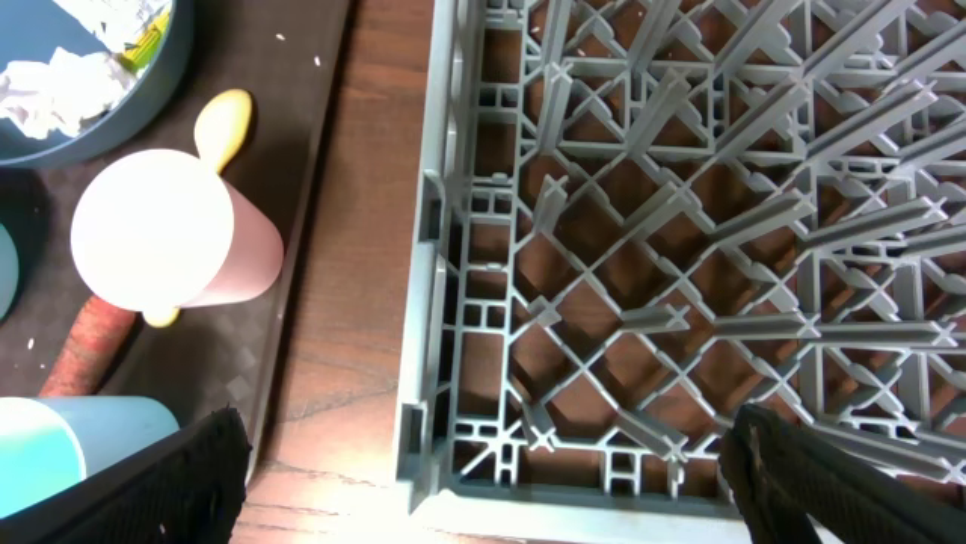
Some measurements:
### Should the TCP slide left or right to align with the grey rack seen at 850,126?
right

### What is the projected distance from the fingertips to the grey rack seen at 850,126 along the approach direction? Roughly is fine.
~0.19 meters

